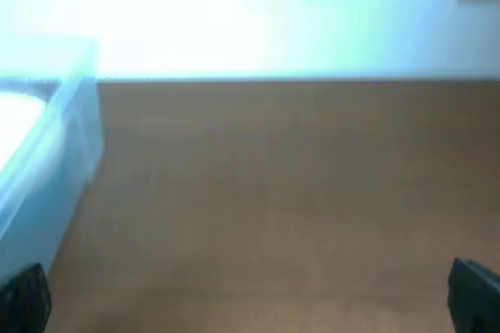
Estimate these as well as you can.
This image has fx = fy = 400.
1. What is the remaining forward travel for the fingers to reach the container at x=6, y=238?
14.5 centimeters
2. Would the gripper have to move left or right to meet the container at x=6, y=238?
left
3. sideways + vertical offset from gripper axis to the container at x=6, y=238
left 16.0 centimeters, down 10.3 centimeters
